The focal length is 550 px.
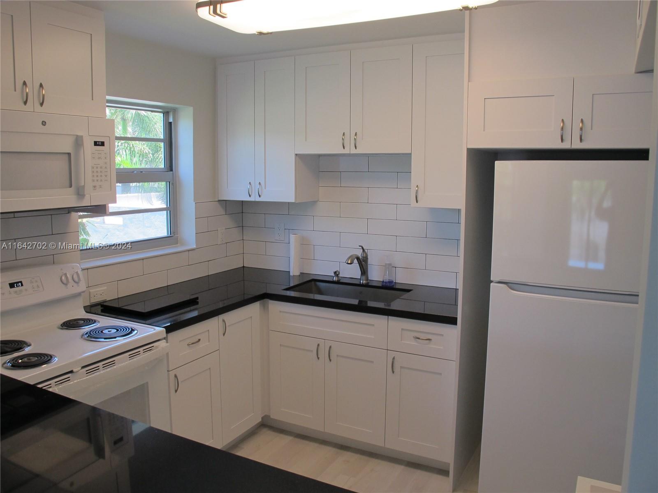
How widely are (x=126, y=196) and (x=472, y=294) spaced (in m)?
2.08

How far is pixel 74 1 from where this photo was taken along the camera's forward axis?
7.87 ft

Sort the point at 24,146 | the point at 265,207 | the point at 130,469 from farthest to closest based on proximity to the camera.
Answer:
the point at 265,207, the point at 24,146, the point at 130,469

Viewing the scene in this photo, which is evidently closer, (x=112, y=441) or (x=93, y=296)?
(x=112, y=441)

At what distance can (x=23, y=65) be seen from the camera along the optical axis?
7.29ft

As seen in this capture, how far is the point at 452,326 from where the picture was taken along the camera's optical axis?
2.76m

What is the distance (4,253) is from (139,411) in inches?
36.6

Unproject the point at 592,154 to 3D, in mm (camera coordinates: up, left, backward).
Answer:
(465, -1327, -2748)

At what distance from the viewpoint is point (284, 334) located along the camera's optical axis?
325cm

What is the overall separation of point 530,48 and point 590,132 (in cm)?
45

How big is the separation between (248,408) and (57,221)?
1.49 metres

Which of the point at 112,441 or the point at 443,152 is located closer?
the point at 112,441

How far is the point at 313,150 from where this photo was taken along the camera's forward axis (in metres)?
3.35

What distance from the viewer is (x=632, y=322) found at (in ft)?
7.34

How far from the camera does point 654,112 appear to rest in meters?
0.54

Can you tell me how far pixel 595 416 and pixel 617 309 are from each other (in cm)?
48

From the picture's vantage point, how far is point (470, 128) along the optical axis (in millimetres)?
2492

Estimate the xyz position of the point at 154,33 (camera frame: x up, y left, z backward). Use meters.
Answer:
(1.14, 0.93, -2.92)

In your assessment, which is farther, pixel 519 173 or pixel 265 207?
pixel 265 207

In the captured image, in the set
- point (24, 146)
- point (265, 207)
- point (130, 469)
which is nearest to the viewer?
point (130, 469)

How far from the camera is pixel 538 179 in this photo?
7.72ft

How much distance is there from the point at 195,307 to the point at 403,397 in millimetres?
1223

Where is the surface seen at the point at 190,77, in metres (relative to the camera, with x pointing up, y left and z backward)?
(1.07, 0.87, -3.45)
